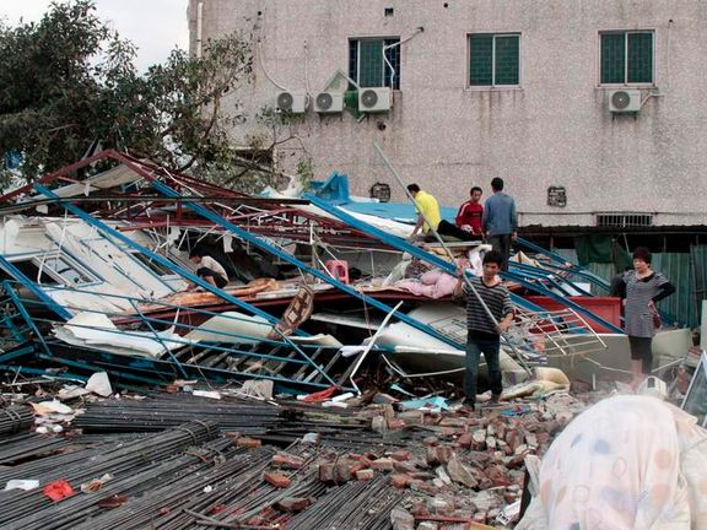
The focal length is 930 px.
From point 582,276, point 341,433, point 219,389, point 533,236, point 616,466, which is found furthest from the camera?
point 533,236

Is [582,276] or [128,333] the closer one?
[128,333]

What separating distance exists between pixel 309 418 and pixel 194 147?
899 centimetres

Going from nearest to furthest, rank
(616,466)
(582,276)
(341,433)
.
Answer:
(616,466)
(341,433)
(582,276)

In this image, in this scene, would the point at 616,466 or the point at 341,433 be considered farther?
the point at 341,433

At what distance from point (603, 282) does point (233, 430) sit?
851 centimetres

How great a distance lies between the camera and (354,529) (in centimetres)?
549

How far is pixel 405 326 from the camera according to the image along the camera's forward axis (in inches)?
411

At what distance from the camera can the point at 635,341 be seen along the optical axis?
9523 millimetres

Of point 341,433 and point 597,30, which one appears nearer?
point 341,433

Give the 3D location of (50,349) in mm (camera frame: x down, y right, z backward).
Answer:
(944, -3397, -10371)

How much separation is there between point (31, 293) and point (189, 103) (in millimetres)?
5287

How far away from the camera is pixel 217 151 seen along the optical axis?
16428mm

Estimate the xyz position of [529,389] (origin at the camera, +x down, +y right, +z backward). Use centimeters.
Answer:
(127, 180, -950)

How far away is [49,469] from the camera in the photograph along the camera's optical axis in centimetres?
659

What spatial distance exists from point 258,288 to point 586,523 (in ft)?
28.4

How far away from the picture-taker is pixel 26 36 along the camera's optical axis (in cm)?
1491

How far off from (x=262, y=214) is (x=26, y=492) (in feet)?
23.7

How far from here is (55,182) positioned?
48.8ft

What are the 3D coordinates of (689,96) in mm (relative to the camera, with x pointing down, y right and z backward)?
(-3715, 7390, -20486)

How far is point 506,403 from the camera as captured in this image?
30.6ft

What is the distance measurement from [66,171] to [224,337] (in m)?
3.11

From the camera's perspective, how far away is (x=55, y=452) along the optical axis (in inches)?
285
